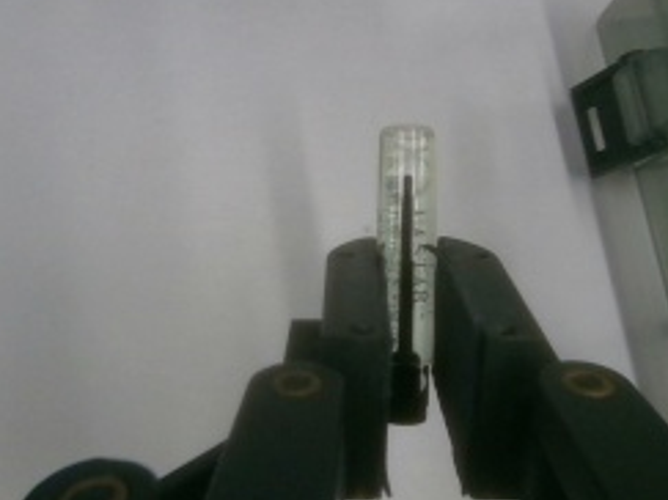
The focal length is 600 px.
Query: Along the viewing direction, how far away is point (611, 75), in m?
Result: 0.155
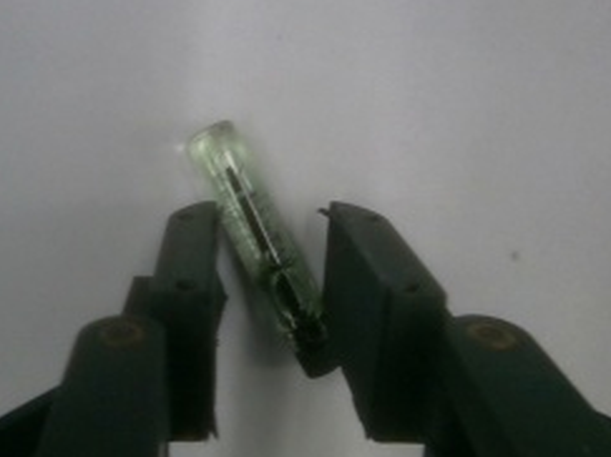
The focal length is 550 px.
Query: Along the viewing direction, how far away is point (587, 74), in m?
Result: 0.122
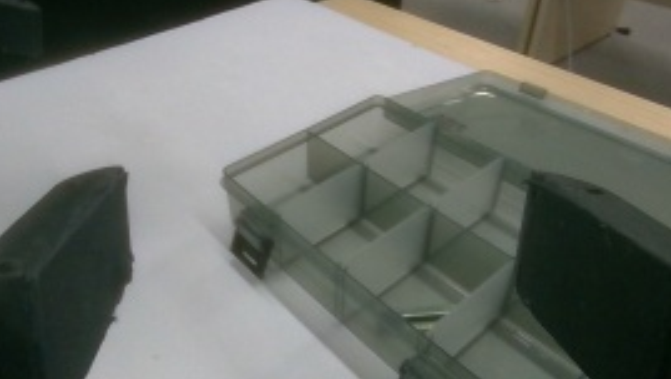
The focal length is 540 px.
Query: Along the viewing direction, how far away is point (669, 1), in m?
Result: 1.461
